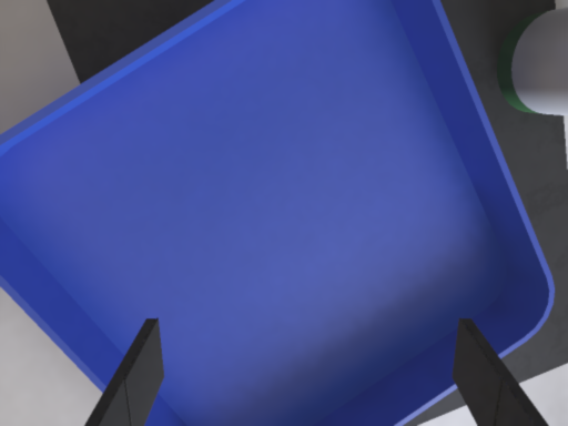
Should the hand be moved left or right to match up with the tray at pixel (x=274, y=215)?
left
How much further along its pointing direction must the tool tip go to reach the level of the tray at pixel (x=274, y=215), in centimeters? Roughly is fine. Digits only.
16
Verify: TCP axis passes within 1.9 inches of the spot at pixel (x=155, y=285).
no
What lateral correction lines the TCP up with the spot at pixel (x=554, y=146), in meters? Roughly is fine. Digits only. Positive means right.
0.19
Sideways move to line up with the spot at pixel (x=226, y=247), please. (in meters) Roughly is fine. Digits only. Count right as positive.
-0.05
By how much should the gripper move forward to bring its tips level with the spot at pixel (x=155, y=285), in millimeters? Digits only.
142
